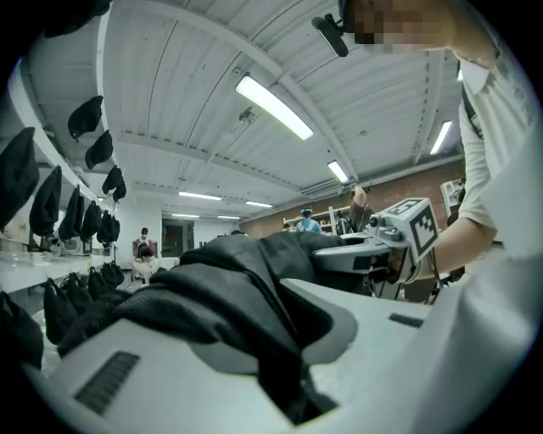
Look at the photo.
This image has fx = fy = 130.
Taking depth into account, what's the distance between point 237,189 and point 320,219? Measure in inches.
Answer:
About 122.1in.
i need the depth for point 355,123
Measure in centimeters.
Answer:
About 173.2cm.
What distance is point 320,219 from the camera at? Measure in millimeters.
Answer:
About 4468mm.
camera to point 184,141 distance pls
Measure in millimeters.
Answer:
About 1836mm.
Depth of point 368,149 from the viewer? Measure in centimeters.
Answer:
About 242.8cm.
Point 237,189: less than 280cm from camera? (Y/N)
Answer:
N.
